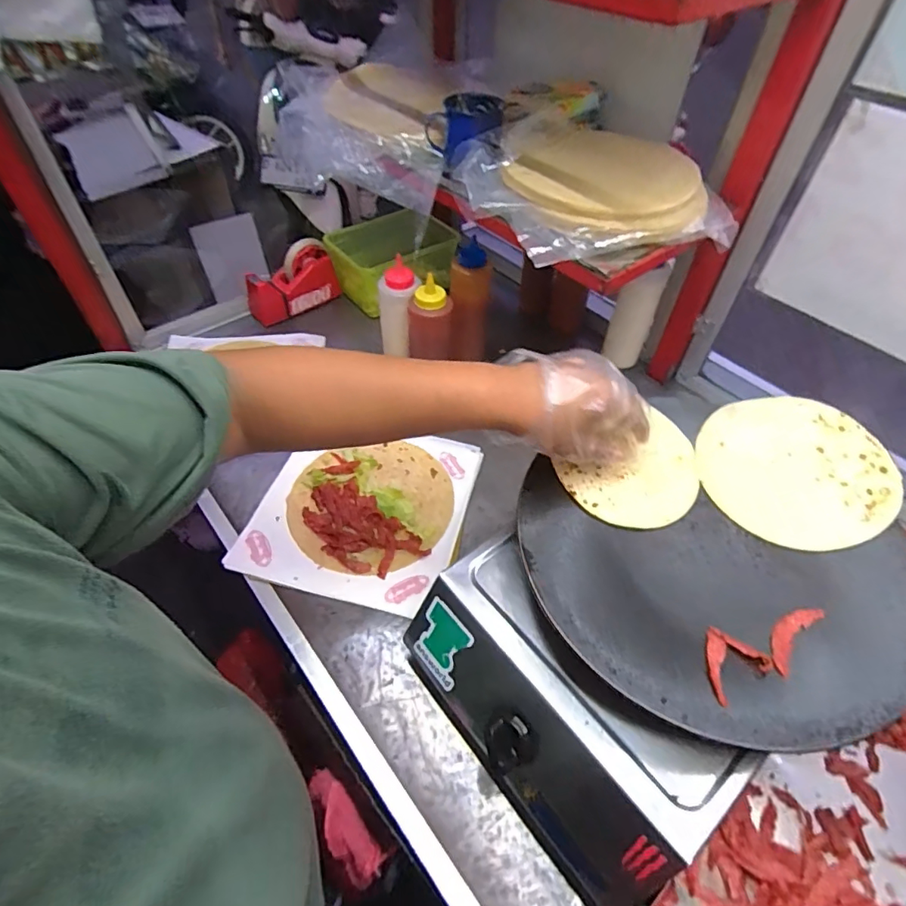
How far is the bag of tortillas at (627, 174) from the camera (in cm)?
58.7
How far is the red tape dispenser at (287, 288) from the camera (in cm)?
90.6
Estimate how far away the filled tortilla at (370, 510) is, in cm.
65.4
